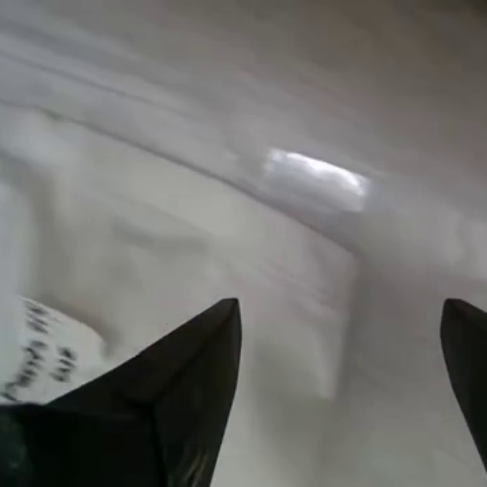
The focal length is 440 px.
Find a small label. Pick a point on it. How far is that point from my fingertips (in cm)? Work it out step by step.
Where the fingertips would meet: pixel (342, 320), depth ≈ 10.9 cm
Small label: pixel (42, 355), depth ≈ 16.9 cm
Forward = object depth − fingertip depth = 16.9 − 10.9 = 6.0 cm
Right of the fingertips ≈ -11.1 cm
Down from the fingertips ≈ 2.4 cm
Distance = √(forward² + right² + down²) = √(6.0² + (-11.1)² + 2.4²) = 12.8 cm
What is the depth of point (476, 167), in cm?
15.4
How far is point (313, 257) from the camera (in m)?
0.159
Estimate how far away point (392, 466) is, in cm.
15.6
